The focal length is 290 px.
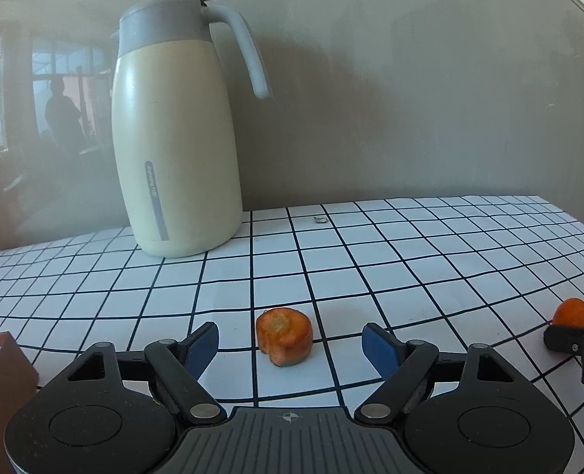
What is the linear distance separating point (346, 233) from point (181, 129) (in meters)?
0.208

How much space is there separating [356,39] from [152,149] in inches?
11.72

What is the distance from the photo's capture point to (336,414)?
0.058 meters

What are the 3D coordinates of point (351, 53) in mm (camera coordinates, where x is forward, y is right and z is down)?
(330, 80, -249)

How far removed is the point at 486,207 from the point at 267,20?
0.430 m

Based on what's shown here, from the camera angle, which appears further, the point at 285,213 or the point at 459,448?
the point at 285,213

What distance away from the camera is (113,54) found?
0.933ft

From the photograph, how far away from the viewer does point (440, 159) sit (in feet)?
1.333

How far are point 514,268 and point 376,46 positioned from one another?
1.085ft

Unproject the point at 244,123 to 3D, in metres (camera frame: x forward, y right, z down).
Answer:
(0.356, -0.062, -0.149)

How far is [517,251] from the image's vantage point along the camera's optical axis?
0.278m

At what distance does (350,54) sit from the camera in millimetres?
330

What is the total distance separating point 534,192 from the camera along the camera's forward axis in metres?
0.451

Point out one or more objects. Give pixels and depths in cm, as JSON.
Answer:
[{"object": "stubby orange carrot-like chunk", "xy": [284, 341], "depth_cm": 16.0}]

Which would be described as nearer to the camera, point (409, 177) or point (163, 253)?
point (163, 253)

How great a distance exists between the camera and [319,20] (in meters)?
0.306

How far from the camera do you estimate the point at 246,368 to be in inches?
6.66

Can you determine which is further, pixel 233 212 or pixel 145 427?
pixel 233 212
